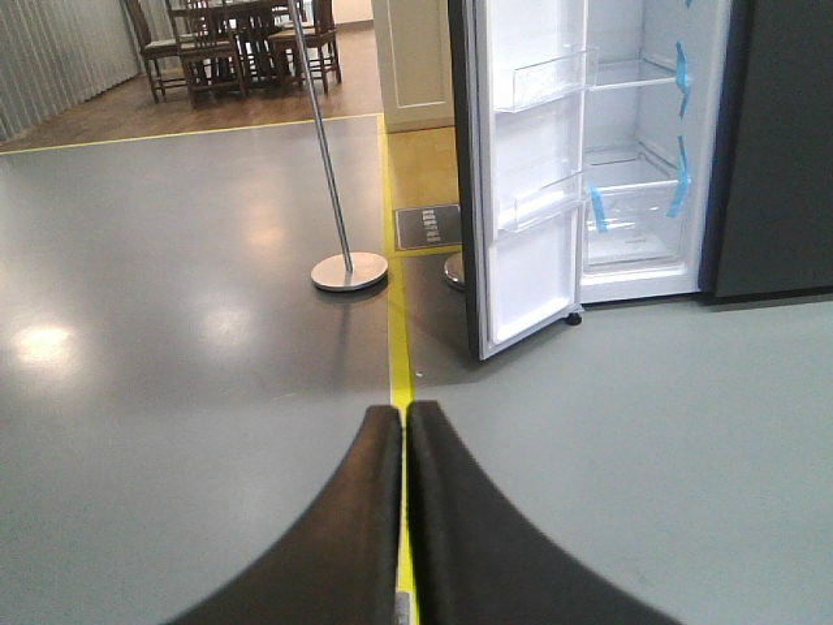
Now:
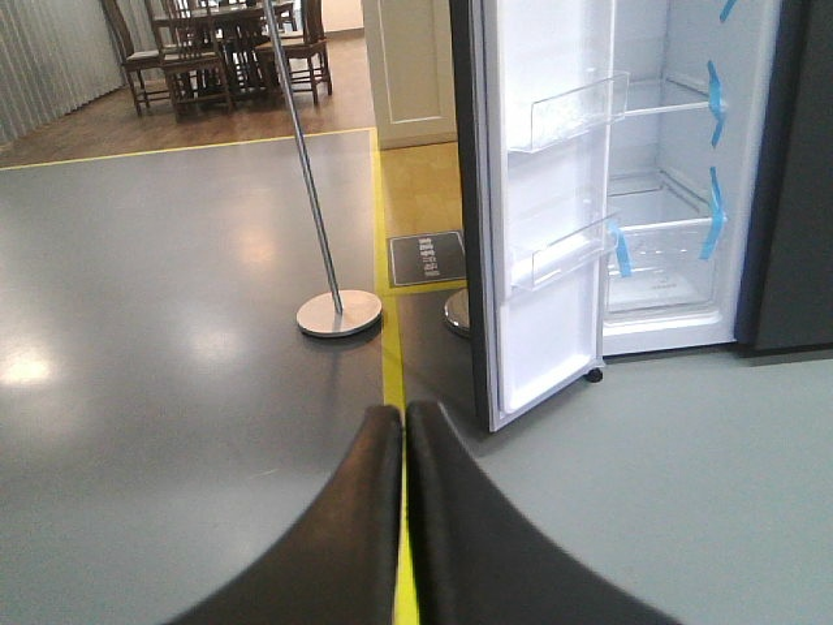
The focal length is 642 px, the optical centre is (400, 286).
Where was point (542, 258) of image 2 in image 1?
[524, 207]
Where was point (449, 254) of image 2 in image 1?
[449, 223]
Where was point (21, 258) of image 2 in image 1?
[54, 227]
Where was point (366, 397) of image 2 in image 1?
[374, 338]
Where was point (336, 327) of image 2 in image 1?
[347, 282]
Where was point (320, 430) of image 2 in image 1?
[333, 363]
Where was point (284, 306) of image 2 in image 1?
[299, 266]
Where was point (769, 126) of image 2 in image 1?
[725, 98]
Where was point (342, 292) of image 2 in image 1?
[353, 253]
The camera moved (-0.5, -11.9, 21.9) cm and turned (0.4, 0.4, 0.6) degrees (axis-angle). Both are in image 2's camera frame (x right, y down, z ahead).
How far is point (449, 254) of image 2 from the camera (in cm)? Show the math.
Match in image 1: (449, 223)
Lens distortion: small
With the camera's turn undone = (449, 223) rotated by (-0.4, -0.4, -0.6) degrees = (444, 227)
Parallax in y = 227 − 254 = -27 px
Pixels from centre = 227 − 286 = -59 px
Depth = (focal length × move down − pixels from centre × move ahead) / parallax = (642 × (-11.9) − (-59) × 21.9) / (-27) = (-7639.8 − (-1292.1)) / (-27) = -6347.7 / (-27) = 235.1 cm
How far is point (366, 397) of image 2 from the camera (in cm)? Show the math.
Match in image 1: (374, 338)
Lens distortion: small
With the camera's turn undone = (374, 338) rotated by (-0.4, -0.4, -0.6) degrees = (370, 343)
Parallax in y = 343 − 397 = -54 px
Pixels from centre = 343 − 286 = 57 px
Depth = (focal length × move down − pixels from centre × move ahead) / parallax = (642 × (-11.9) − 57 × 21.9) / (-54) = (-7639.8 − 1248.3) / (-54) = -8888.1 / (-54) = 164.6 cm
